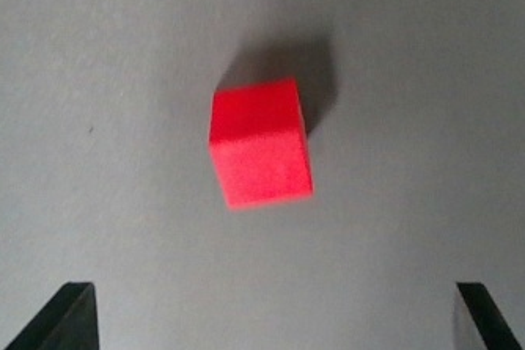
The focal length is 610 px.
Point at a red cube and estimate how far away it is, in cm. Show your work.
Position in the image: (258, 148)
Endpoints: (248, 87), (268, 203)
Apparent size = sqrt((268 - 248)**2 + (203 - 87)**2) = 118 px
True size ~ 4.8 cm
Distance = focal length * true size / apparent size = 610 * 4.8 / 118 = 24.8 cm
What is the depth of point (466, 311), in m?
0.133
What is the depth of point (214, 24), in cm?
24.1
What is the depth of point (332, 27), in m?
0.244
